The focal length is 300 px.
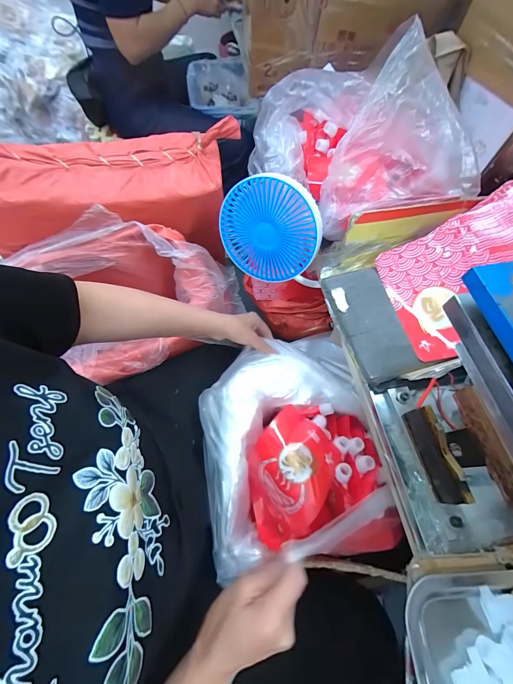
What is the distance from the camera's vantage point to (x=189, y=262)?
1.696 feet

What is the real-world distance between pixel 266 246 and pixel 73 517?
39.2cm

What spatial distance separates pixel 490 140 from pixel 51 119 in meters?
1.680

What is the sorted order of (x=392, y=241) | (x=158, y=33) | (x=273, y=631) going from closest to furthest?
(x=273, y=631), (x=392, y=241), (x=158, y=33)

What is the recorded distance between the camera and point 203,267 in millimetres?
538

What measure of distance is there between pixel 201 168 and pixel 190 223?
11.0 cm

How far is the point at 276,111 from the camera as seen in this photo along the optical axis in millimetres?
471

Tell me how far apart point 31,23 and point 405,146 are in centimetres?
181.6

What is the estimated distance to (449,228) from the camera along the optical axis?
418mm

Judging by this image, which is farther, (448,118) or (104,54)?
(104,54)

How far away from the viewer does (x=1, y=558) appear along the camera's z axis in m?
0.176

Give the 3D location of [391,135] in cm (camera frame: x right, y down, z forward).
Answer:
(18.5, -28.4, 37.6)

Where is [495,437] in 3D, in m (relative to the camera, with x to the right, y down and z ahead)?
(0.205, 0.080, 0.258)

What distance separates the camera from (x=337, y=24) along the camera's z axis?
0.596 m

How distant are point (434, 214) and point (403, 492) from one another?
1.350 ft

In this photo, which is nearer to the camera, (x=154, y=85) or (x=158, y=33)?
(x=158, y=33)

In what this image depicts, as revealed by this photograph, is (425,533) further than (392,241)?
No

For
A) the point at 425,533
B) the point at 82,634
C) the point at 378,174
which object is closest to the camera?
the point at 82,634

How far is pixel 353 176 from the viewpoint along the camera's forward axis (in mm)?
413

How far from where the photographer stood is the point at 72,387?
23.1 centimetres

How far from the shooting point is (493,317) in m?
0.202

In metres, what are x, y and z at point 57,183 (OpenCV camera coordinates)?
(-0.348, -0.282, 0.504)

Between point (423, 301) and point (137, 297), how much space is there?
16.16 inches
